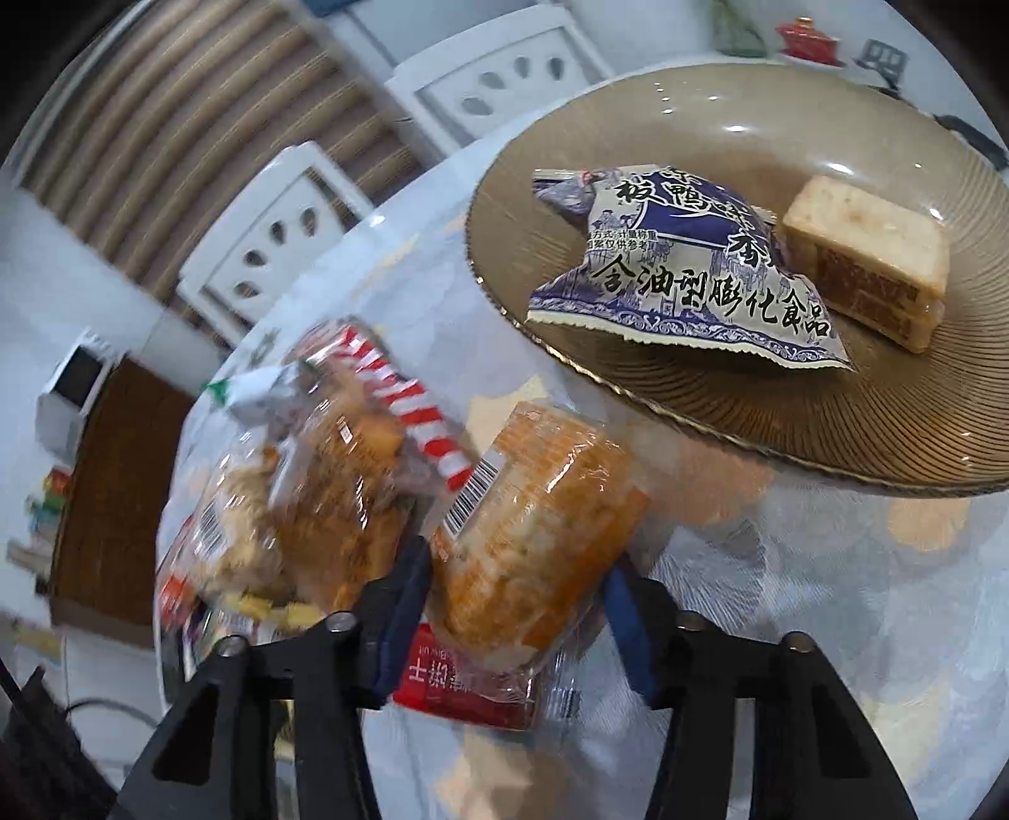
Estimate depth: the blue-and-white puffed snack bag. In cm, please. Leave out the unit. -> 10.4
Let's figure out how wide the orange-wrapped cake is. In cm, please. Leave out the unit. -> 4.8
What depth does the camera see the orange-wrapped cake at? In cm, please. Leave out the unit. -> 9.8
